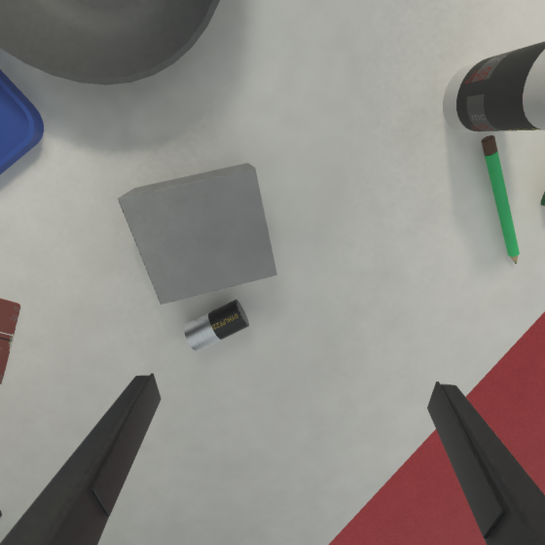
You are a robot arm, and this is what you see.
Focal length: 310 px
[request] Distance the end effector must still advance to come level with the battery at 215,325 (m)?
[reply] About 0.120 m
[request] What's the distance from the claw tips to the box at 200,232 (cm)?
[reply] About 12.4 cm
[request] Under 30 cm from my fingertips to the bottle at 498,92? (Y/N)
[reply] Y
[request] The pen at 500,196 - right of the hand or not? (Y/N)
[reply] Y
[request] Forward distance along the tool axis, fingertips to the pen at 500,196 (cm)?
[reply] About 20.4 cm
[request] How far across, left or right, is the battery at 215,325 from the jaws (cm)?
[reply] 6.1 cm left
